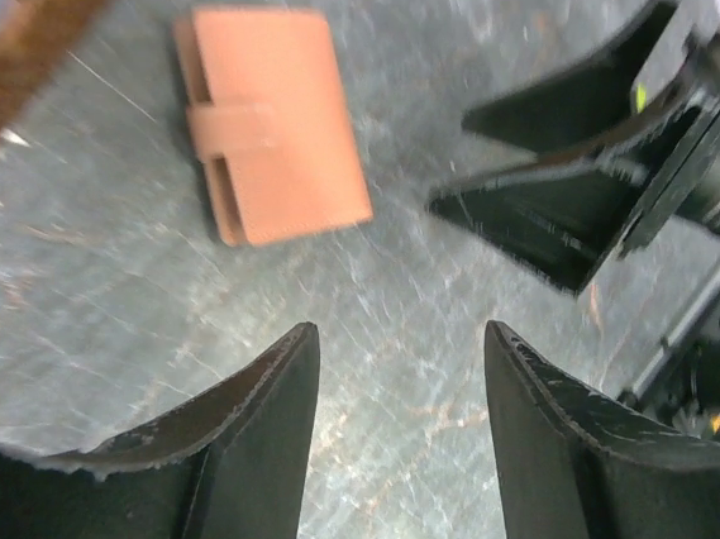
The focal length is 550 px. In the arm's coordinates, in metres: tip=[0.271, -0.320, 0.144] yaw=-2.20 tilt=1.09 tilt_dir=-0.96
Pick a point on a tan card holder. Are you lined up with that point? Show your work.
Tan card holder: pixel (266, 113)
Going straight down, the gripper lands at: (252, 330)
Gap right in the picture ≈ -0.004 m
Gap up in the picture ≈ 0.099 m
Picture right, in the arm's axes = (cos(yaw), sin(yaw)) = (cos(-2.20), sin(-2.20)) = (-0.589, -0.808)
Picture up, in the arm's axes = (-sin(yaw), cos(yaw)) = (0.808, -0.589)
Move = gap right * picture right + gap up * picture up = -0.004 * (-0.589, -0.808) + 0.099 * (0.808, -0.589) = (0.082, -0.055) m
Goal = tip + move = (0.271, -0.320) + (0.082, -0.055) = (0.353, -0.375) m
Length of the move = sqrt(0.082^2 + (-0.055)^2) = 0.099 m
Lined up (within 0.02 m)? 0.099 >= 0.02, so no
